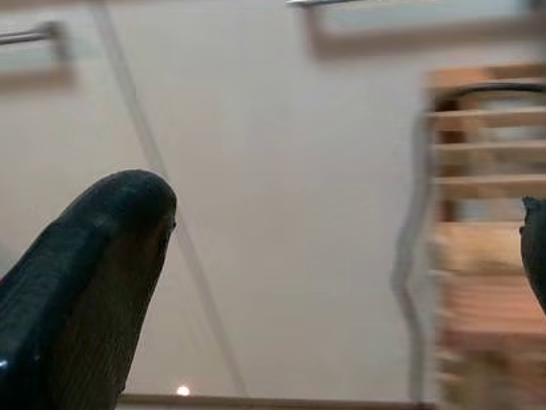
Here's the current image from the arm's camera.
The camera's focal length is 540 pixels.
1. What's the camera's distance to the spot at pixel (211, 19) (mm)? A rough figure will do.
480
2. From where this photo was taken, how far away is the spot at pixel (303, 191) (mm)? A rough figure will do.
571
3. Say the depth of the spot at pixel (491, 63). (Unit: mm) A rough figure will do.
426
4. Need depth of the spot at pixel (256, 389) from the camera. (Unit: mm) A rough figure will do.
842
5. Can you see whether the spot at pixel (262, 409) or the spot at pixel (52, 106) is farther from the camera?
spot at pixel (262, 409)
6. What distance is the spot at pixel (219, 107) from the camera at (mm)? A rough figure will do.
536
